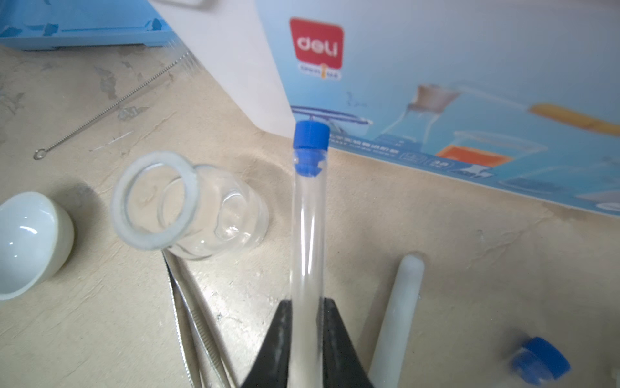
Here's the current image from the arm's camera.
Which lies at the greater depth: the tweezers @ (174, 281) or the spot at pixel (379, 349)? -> the tweezers @ (174, 281)
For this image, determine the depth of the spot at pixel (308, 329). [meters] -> 0.088 m
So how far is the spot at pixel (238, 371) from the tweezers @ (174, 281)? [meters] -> 0.068 m
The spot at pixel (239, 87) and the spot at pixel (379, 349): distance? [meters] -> 0.156 m
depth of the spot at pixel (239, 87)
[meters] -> 0.109 m
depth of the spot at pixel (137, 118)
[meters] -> 0.182 m
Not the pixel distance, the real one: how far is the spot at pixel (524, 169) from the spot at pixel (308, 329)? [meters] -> 0.116 m
